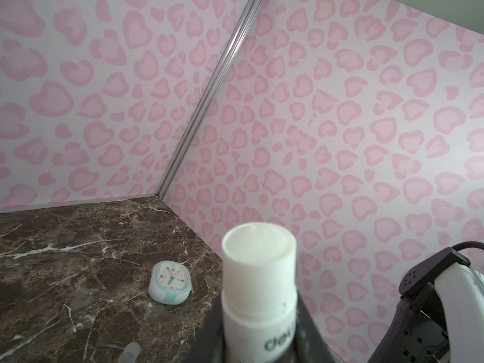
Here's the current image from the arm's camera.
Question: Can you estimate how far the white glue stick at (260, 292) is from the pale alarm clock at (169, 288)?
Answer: 50 cm

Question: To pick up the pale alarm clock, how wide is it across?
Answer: 9 cm

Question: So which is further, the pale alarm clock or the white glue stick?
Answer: the pale alarm clock

